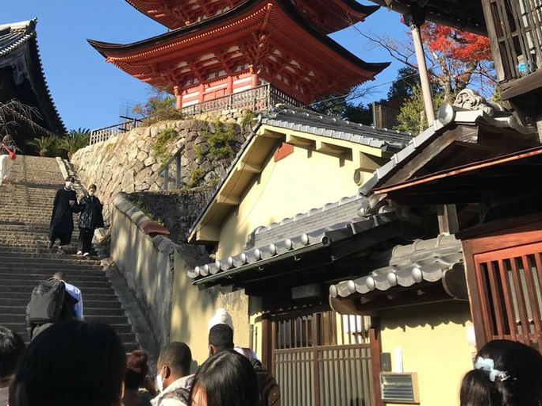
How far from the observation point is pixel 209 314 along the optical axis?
26.3 feet

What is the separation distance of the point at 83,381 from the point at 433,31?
22.0 meters

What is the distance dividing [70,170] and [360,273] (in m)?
21.1

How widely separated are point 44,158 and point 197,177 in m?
9.49

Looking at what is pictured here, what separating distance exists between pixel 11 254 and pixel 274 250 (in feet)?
28.2

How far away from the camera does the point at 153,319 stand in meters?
9.55

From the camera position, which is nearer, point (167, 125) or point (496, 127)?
point (496, 127)

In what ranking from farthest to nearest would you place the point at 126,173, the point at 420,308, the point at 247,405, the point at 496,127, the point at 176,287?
the point at 126,173 > the point at 176,287 > the point at 420,308 > the point at 496,127 > the point at 247,405

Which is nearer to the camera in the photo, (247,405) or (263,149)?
(247,405)

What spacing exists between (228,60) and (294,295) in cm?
1881

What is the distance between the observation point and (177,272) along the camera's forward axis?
352 inches

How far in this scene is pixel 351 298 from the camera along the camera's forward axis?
5.11 m

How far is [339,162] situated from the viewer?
8.24 meters

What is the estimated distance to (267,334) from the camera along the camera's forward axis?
664 centimetres

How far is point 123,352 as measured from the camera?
165cm

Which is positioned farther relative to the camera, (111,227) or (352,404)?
(111,227)

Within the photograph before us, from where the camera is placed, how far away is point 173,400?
8.89 feet

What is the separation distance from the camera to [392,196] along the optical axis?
4.19 m

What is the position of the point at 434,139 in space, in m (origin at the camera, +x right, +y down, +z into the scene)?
(1.48, -0.57, 4.47)

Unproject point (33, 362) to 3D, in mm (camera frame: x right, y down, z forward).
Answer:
(-728, 491, 1551)

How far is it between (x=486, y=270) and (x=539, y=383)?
1989 mm

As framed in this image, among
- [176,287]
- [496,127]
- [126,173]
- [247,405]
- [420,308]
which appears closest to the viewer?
[247,405]

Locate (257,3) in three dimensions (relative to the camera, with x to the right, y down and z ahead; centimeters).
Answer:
(-53, -791, 1979)
